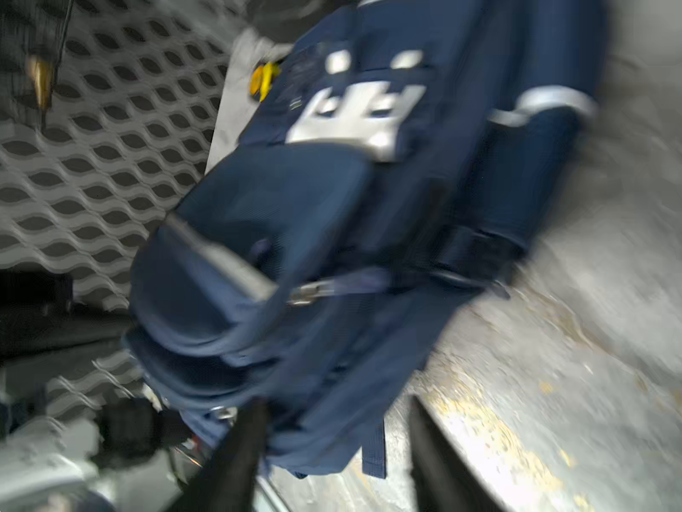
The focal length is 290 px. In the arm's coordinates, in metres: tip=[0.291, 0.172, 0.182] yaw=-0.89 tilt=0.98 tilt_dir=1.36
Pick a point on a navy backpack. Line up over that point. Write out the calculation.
Navy backpack: pixel (374, 201)
Spot straight below the gripper: (494, 366)
Error right in the image ≈ -0.019 m
Error up in the image ≈ 0.093 m
Image right, in the arm's axes = (cos(yaw), sin(yaw)) = (cos(-0.89), sin(-0.89)) = (0.629, -0.777)
Image up, in the arm's axes = (-sin(yaw), cos(yaw)) = (0.777, 0.629)
Move = error right × image right + error up × image up = -0.019 × (0.629, -0.777) + 0.093 × (0.777, 0.629) = (0.060, 0.073) m
Target = tip + move = (0.291, 0.172) + (0.060, 0.073) = (0.351, 0.245) m
Distance to move = √(0.060² + 0.073²) = 0.094 m
Already lined up (within 0.02 m)? 0.094 ≥ 0.02, so no
